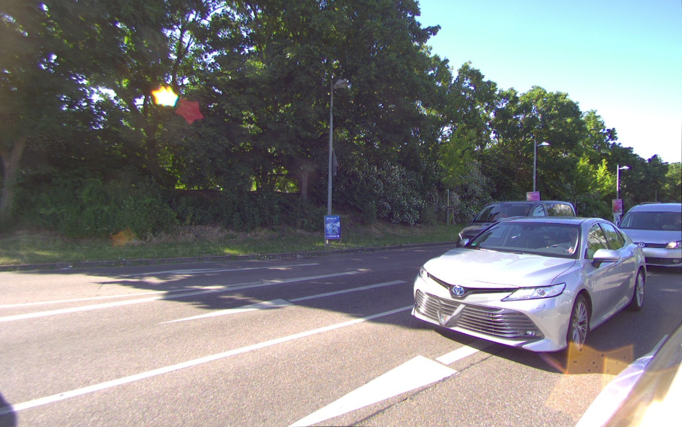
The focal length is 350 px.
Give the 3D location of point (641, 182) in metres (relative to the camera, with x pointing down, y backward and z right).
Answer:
(-3.56, -47.95, 41.48)

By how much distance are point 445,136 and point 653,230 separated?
884 inches

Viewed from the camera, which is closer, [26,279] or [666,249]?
[26,279]

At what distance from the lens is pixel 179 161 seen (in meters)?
17.4

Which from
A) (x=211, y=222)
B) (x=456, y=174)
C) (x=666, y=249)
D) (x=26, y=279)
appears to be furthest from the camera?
(x=456, y=174)

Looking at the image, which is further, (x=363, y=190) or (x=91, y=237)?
(x=363, y=190)

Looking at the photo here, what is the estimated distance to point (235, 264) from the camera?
985 cm

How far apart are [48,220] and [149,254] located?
4172mm

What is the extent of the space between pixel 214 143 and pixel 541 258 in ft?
34.8

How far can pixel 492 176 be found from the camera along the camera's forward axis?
95.9ft

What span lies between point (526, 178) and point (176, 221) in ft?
94.0

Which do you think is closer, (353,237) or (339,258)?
(339,258)

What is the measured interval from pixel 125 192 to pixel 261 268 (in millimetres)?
7571

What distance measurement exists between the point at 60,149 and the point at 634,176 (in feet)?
205

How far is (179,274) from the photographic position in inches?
324

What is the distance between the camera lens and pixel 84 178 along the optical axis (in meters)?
13.2

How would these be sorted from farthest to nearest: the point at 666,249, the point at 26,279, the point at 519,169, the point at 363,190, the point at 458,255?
the point at 519,169
the point at 363,190
the point at 666,249
the point at 26,279
the point at 458,255

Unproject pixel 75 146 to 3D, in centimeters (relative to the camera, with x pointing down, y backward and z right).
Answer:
(-244, -1429, -1057)

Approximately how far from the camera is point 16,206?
37.1ft

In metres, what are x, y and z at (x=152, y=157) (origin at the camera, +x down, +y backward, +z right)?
(-2.42, -17.29, -9.03)

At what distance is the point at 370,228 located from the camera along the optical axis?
18261 mm

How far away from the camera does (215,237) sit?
13.2 metres

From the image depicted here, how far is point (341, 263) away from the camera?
10.2 m
